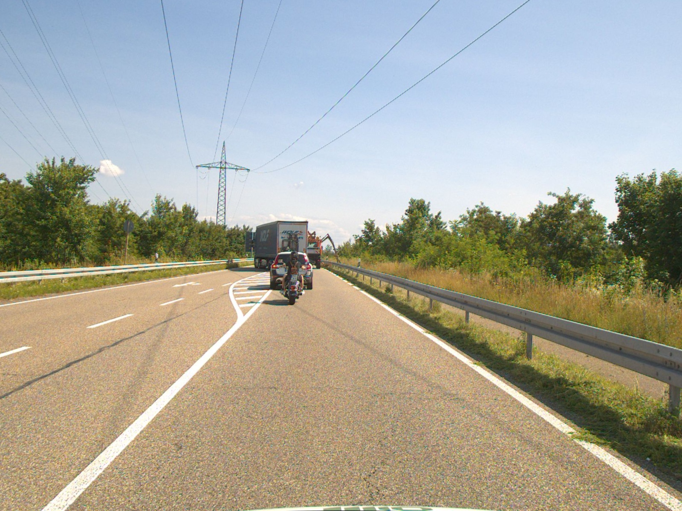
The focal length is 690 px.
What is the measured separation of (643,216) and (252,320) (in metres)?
23.2

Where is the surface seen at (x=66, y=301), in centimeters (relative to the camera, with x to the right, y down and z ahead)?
(-804, 128, 2019)

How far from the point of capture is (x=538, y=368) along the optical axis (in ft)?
28.9

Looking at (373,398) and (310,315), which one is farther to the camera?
(310,315)

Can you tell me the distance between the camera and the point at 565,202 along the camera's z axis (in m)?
43.6

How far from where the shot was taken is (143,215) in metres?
59.4

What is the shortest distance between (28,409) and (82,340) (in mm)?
5074

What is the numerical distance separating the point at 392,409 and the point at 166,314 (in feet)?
36.2

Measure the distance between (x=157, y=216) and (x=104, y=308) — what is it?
1712 inches

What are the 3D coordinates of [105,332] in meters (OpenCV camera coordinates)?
(-4.38, 1.37, 12.78)

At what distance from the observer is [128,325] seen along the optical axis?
14.0m

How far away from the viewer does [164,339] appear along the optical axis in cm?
1199

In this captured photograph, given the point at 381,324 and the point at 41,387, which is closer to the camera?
the point at 41,387

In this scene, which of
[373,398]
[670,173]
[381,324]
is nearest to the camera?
[373,398]

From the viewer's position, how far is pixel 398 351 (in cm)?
1077

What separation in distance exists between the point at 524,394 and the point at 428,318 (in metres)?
8.27

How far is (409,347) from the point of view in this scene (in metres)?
11.4

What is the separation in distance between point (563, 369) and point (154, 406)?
5122 mm

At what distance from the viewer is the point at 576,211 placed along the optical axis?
43.4 m

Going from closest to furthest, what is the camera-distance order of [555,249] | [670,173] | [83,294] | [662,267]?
[83,294] < [662,267] < [670,173] < [555,249]

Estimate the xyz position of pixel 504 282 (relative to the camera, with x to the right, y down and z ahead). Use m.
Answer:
(5.98, 0.93, 25.16)

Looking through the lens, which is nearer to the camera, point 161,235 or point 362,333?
point 362,333

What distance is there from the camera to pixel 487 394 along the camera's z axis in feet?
24.9
